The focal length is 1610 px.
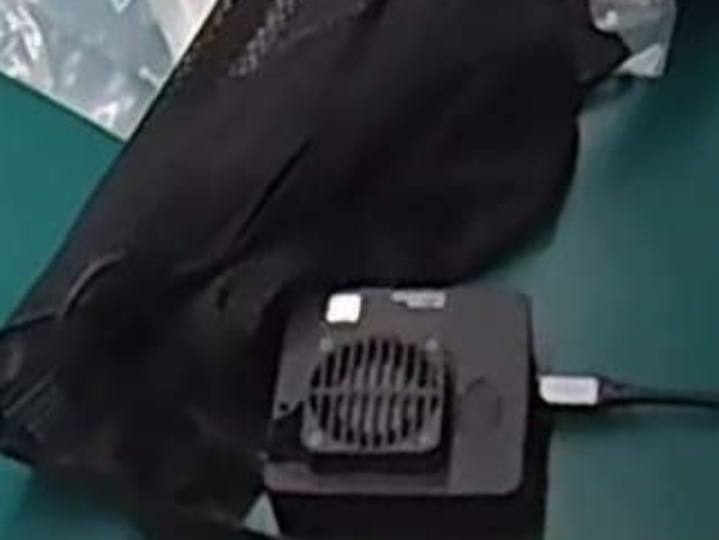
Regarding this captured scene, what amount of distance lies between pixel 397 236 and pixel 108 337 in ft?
0.33

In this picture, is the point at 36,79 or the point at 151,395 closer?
the point at 151,395

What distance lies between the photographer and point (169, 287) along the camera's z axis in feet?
1.64

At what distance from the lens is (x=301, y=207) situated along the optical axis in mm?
507

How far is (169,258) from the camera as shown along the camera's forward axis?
1.643 ft

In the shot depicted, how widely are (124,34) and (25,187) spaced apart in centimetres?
7.2

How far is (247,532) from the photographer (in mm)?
488

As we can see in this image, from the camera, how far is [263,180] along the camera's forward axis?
1.643ft

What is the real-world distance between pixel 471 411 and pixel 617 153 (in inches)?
5.42

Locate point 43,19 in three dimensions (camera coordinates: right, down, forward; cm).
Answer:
(-11.8, -9.5, 61.8)

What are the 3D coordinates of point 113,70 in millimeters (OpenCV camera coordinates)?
(-91, -74, 607)

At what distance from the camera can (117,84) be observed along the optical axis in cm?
60.5

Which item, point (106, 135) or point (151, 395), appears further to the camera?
point (106, 135)

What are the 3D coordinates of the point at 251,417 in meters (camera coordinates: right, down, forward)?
(-0.032, 0.044, 0.500)

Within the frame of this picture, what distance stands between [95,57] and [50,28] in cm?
2.2

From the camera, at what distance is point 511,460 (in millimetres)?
472

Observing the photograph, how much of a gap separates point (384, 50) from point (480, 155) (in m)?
0.05

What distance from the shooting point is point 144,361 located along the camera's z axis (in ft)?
1.63

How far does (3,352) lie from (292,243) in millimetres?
91

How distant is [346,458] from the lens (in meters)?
0.47
